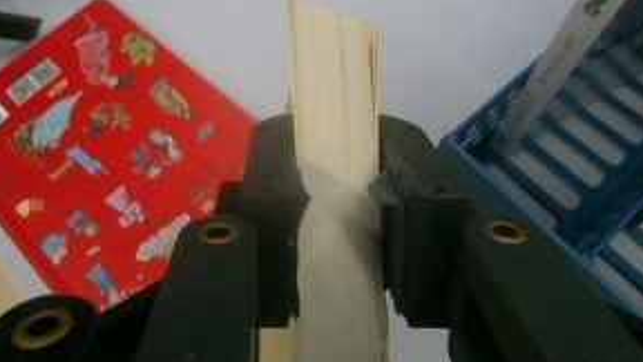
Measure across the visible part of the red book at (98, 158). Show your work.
Real span ≈ 17.3 cm
Edge pixels: (7, 229), (203, 78)
Span in pixels = √((203 - 7)² + (229 - 78)²) = 247 px
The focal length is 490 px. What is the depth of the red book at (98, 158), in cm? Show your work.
Distance from the camera = focal length × real span / span in pixels = 490 × 17.3 / 247 = 34.3 cm
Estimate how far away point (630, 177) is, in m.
0.32
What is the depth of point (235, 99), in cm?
37.6
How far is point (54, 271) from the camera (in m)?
0.32
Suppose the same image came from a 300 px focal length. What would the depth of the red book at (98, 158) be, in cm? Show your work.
Distance from the camera = focal length × real span / span in pixels = 300 × 17.3 / 247 = 21.0 cm
